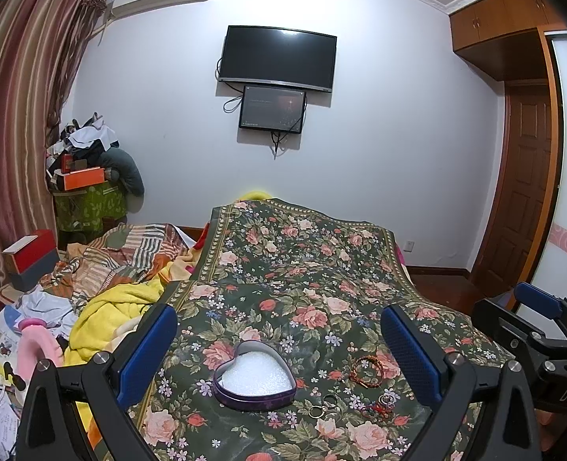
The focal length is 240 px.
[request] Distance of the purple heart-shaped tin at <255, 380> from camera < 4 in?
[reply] no
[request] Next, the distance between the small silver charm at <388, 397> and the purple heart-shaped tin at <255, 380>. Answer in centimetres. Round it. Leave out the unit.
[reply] 20
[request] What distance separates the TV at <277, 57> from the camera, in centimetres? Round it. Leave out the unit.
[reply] 129
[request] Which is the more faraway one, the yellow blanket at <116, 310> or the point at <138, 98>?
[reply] point at <138, 98>
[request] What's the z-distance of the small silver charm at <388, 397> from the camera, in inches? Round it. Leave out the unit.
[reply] 11
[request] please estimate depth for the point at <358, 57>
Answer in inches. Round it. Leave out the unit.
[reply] 53
